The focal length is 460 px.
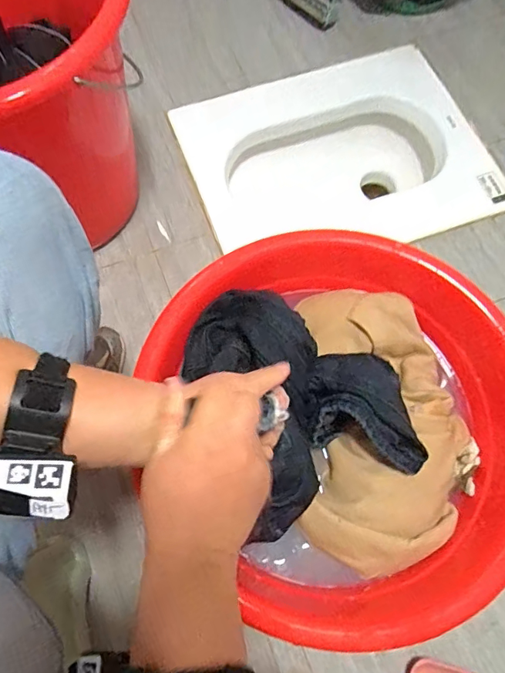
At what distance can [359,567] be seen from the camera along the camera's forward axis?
531 mm

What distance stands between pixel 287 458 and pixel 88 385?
28.7 cm

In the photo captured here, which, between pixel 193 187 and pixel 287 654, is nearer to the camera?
pixel 287 654

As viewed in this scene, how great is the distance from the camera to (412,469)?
521mm

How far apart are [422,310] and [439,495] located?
23.6 cm

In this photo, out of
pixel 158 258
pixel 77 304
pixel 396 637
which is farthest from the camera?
pixel 158 258

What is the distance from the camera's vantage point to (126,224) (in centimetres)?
79.6

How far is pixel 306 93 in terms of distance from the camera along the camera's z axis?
0.93 meters

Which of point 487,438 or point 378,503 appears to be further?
point 487,438

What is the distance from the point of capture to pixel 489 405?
58.5 centimetres

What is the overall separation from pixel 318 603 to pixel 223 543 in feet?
0.93

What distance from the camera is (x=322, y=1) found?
93.2 cm

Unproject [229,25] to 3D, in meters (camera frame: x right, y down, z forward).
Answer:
(-0.051, -0.644, 0.996)

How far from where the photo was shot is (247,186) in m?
0.96

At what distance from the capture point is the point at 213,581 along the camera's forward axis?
0.849 feet

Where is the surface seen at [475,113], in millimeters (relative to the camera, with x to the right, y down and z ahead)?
(444, -444, 975)

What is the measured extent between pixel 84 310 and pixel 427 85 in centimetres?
84.9

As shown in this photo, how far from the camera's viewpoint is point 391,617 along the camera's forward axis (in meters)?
0.46

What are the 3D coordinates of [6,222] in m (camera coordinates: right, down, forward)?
(-0.166, -0.077, 0.307)

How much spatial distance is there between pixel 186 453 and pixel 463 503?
443mm

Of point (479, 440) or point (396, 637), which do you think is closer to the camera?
point (396, 637)

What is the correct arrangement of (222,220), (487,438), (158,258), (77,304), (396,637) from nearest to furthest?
1. (77,304)
2. (396,637)
3. (487,438)
4. (158,258)
5. (222,220)

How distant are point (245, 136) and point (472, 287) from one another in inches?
20.85
